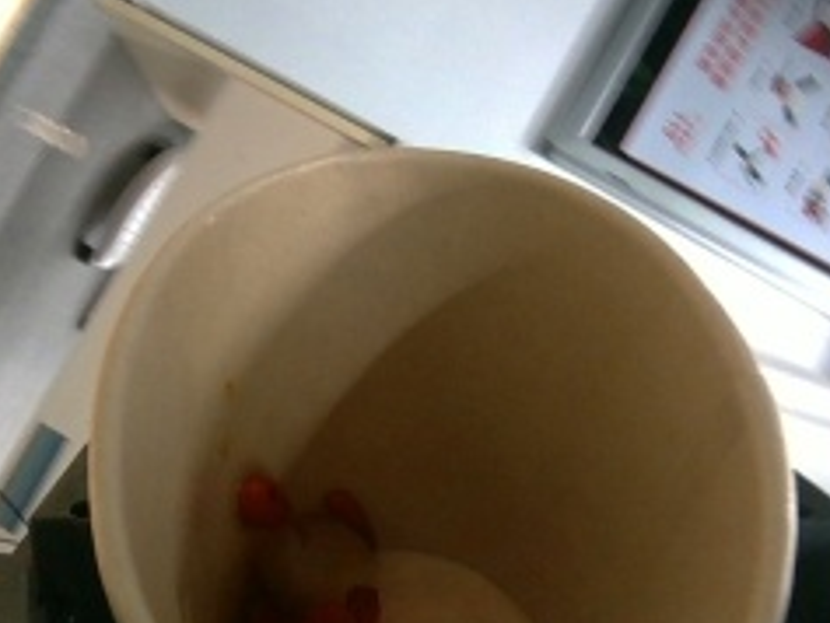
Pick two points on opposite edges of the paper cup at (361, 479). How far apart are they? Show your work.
Physical size ≈ 6.4 cm
Edge pixels: (92, 479), (789, 479)
Apparent size = 789 - 92 = 697 px
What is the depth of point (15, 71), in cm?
137.7
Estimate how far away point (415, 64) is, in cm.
143.3
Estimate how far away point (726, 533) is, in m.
0.076
